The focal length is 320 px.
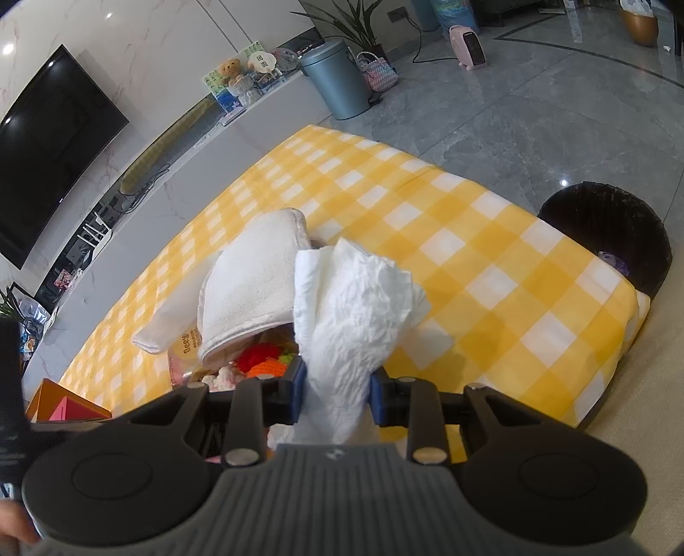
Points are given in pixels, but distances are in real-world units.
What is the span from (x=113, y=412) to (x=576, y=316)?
51.4 cm

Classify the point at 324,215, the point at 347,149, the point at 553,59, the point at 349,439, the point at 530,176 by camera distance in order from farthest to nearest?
the point at 553,59 → the point at 530,176 → the point at 347,149 → the point at 324,215 → the point at 349,439

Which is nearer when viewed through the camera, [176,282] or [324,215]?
[324,215]

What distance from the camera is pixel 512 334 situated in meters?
0.180

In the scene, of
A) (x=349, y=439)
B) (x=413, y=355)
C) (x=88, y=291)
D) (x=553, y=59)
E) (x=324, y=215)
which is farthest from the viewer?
(x=88, y=291)

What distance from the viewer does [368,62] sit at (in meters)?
1.397

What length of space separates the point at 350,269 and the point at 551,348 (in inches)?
5.43

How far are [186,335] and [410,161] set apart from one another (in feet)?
0.982

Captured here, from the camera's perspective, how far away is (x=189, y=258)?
0.446m

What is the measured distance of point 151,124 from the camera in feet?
4.464

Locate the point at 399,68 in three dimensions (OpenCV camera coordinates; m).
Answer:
(0.379, -1.355, 1.626)

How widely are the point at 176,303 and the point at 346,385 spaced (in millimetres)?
249

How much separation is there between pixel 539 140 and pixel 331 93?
0.997 metres

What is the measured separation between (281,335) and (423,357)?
0.099 m

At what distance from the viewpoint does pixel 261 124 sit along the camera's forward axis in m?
1.443

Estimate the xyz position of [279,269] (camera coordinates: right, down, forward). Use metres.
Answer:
(-0.039, -0.012, 0.215)

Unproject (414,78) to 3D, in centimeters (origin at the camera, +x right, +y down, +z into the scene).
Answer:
(41.4, -112.5, 143.5)

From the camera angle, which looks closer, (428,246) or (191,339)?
(428,246)

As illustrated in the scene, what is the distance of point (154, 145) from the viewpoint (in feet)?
4.734

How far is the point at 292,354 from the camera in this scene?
21.9cm

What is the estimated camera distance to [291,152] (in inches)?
19.03

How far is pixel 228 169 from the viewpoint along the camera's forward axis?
59.21 inches
